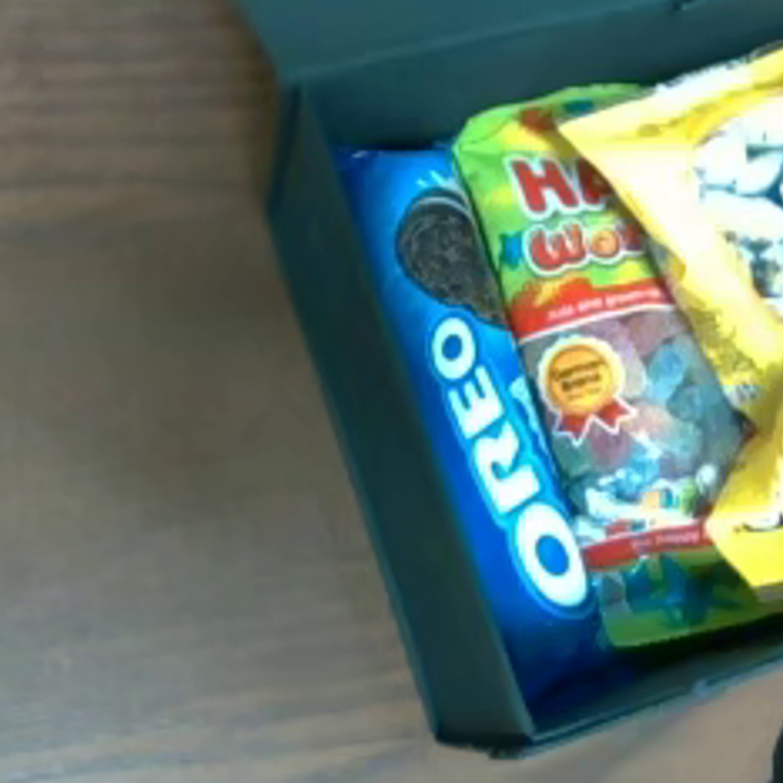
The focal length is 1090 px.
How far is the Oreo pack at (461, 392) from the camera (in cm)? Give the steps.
Real size ≈ 15.9 cm
Opposite edges: (384, 152), (555, 681)
Apparent size = √((555 - 384)² + (681 - 152)²) = 556 px
Depth = focal length × real size / apparent size = 1090 × 15.9 / 556 = 31.2 cm
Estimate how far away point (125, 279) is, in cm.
35.9
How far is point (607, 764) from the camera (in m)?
0.324
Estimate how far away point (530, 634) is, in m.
0.295
